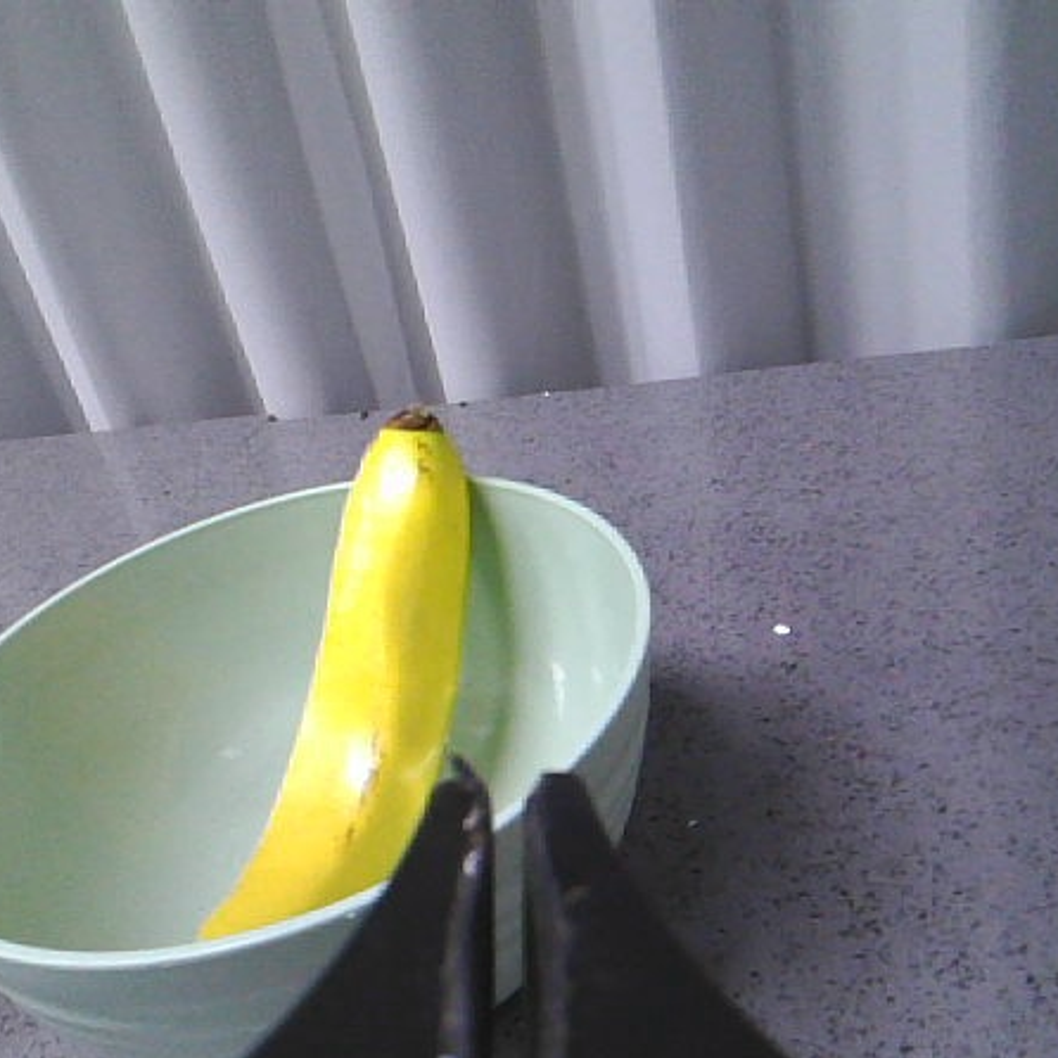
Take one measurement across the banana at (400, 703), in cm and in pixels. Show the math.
True size: about 4.2 cm
Edge pixels: (314, 674), (449, 720)
Apparent size = sqrt((449 - 314)^2 + (720 - 674)^2) = 143 px
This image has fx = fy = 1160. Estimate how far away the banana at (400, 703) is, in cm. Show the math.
Depth = focal length * true size / apparent size = 1160 * 4.2 / 143 = 34.1 cm
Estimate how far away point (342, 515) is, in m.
0.381
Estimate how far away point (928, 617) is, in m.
0.415
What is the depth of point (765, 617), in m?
0.437
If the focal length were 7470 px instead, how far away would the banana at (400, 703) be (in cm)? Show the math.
Depth = focal length * true size / apparent size = 7470 * 4.2 / 143 = 219.4 cm
